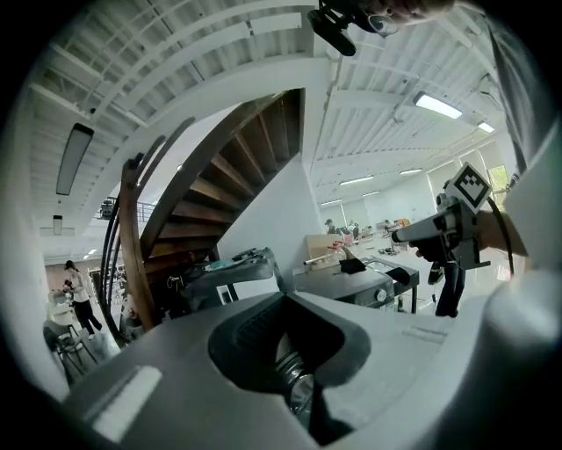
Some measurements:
Where along the depth axis is the surface at (331,278), counting from the camera? (Unit: metres) Tell me briefly. -> It's 0.89 m away.
dist the surface at (374,150) to the surface at (349,156)? (Unit: metres) Tell me briefly. -> I get 0.67 m.
depth from camera for the surface at (274,220)
(Unit: metres) Tell me briefly. -> Looks like 2.08 m.
The surface at (388,225) or the surface at (327,261): which one is nearer the camera? Tell me briefly. -> Pretty sure it's the surface at (327,261).
The surface at (313,158) vs the surface at (349,156): is the first one farther from the camera? -> No.
